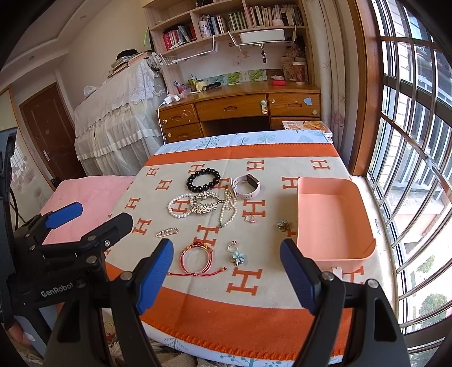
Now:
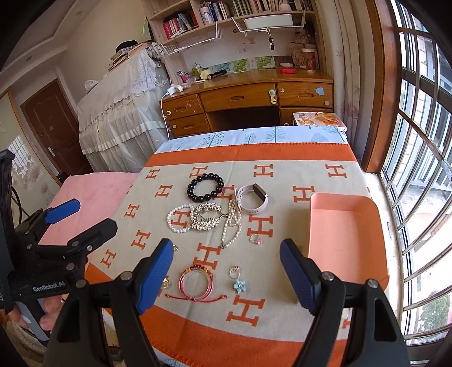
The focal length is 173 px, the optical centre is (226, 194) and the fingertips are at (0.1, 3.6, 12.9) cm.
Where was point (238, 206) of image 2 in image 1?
[234, 192]
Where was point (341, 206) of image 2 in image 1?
[325, 190]
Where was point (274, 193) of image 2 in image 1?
[265, 182]
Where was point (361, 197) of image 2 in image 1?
[343, 180]
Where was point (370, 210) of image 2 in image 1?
[352, 192]
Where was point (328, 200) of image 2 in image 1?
[313, 184]
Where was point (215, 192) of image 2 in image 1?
[213, 182]
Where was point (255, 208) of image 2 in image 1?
[249, 193]
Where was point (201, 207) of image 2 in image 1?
[200, 195]
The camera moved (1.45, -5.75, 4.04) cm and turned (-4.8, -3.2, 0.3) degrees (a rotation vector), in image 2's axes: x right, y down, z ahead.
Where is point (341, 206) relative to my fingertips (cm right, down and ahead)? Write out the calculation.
Same point in image 1: (325, 190)
Lens distortion: too large to triangulate
Depth ≈ 26.3 cm
Right of the camera ≈ 20.7 cm
Down from the camera ≈ 2.2 cm
From the fingertips = (right, down, depth) - fingertips = (20.7, 2.2, 26.3) - (0.1, 3.6, 12.9) = (20.6, -1.4, 13.4) cm
If I closed now, would that point be between the fingertips? no
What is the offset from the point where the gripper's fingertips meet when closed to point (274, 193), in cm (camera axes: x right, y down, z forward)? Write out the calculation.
Same point in image 1: (265, 182)
Lens distortion: small
Corrected for the turn = (265, 182) rotated by (4.8, 3.2, -0.3) degrees = (276, 167)
Disparity in y = 167 - 193 = -26 px
Pixels from centre = 167 - 194 = -27 px
Depth = (focal length · move down - pixels from centre · move ahead) / disparity = (173 · (-5.75) - (-27) · 4.04) / (-26) = (-994.75 - (-109.08)) / (-26) = -885.67 / (-26) = 34.1 cm
Right of the camera ≈ 9.7 cm
Down from the camera ≈ -0.3 cm
From the fingertips = (right, down, depth) - fingertips = (9.7, -0.3, 34.1) - (0.1, 3.6, 12.9) = (9.6, -3.9, 21.2) cm
If I closed now, would that point be between the fingertips? no
